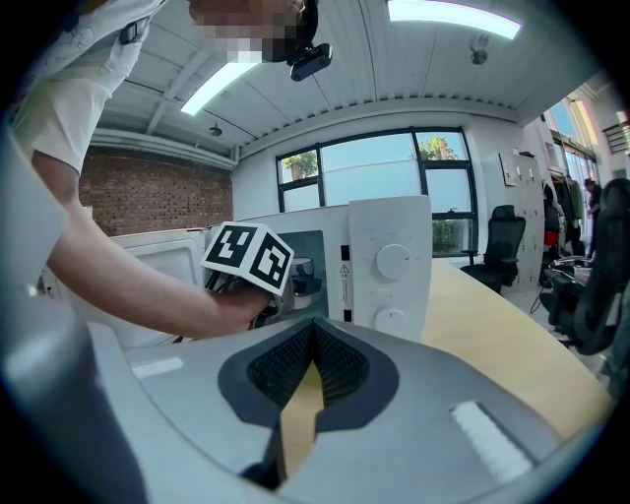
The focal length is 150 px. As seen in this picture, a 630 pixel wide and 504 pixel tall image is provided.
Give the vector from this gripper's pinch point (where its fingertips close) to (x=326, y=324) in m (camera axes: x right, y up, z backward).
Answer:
(0.015, 0.001, 0.011)

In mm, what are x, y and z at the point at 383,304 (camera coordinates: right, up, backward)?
(81, -67, -161)

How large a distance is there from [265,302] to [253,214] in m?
3.23

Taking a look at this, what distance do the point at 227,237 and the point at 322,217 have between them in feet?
0.40

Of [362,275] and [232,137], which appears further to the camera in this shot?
[232,137]

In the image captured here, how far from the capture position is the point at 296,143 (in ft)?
7.91

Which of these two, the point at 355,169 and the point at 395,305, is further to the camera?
the point at 355,169

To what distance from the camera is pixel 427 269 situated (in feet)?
0.47

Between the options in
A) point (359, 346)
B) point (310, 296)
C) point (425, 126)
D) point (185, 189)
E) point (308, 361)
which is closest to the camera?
point (359, 346)

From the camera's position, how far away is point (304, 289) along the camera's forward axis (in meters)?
0.20

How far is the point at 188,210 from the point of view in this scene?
92.75 inches

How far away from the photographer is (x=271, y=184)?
2757 mm

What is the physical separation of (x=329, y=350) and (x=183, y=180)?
3.55m

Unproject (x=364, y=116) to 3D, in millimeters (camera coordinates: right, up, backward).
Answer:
(759, 2003, -1763)

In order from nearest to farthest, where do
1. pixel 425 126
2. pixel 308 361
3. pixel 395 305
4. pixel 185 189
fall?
pixel 308 361
pixel 395 305
pixel 425 126
pixel 185 189

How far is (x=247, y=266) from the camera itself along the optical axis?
13.0 centimetres

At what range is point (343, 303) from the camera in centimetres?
19.9

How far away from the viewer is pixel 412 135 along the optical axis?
1736 mm

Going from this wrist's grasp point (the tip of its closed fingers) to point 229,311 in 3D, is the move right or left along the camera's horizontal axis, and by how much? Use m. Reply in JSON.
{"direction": "left", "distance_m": 0.085}

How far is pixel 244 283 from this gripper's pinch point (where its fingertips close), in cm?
9.2

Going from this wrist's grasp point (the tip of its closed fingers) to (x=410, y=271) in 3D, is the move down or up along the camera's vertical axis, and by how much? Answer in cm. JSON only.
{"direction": "up", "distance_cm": 2.7}

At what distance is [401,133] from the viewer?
1.82 metres

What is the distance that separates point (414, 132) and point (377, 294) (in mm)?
2844

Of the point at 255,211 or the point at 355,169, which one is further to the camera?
the point at 255,211

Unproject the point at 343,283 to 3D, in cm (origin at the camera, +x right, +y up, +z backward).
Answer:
(3.8, -4.8, -19.7)

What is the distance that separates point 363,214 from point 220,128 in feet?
10.48

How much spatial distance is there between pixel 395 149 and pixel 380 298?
105.47 inches
